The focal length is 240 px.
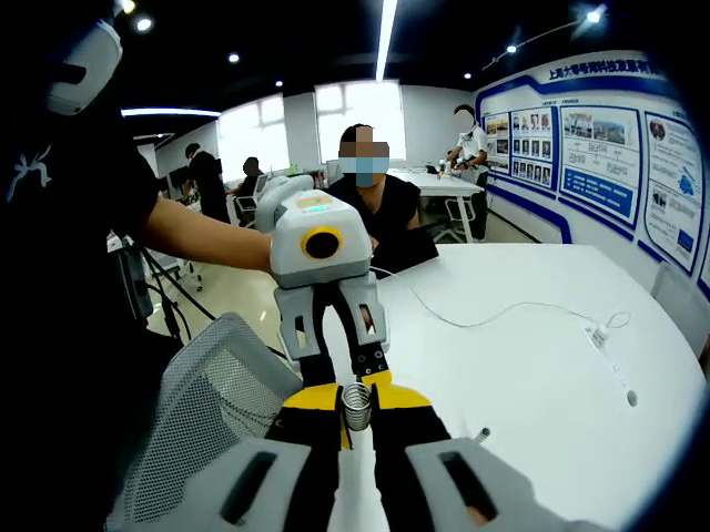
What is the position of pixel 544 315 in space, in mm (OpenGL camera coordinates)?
(413, -91, -397)

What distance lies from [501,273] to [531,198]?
2900 millimetres

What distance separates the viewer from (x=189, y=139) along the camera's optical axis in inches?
147.05

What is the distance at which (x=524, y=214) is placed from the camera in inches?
106.00

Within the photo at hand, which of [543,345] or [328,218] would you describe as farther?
[543,345]

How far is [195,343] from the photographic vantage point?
21.7cm

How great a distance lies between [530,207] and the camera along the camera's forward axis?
8.216ft

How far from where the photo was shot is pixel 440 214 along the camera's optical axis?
238.2 cm

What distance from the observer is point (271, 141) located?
3974 mm

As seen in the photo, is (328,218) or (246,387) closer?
(328,218)

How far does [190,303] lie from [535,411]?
104.89 inches

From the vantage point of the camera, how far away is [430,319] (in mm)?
442

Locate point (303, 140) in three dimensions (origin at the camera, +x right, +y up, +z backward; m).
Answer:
(-1.090, 2.653, -3.983)

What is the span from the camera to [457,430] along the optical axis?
23.8 cm

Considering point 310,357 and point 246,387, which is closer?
point 310,357

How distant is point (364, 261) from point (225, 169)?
5498mm

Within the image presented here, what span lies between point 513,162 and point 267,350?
3850 mm
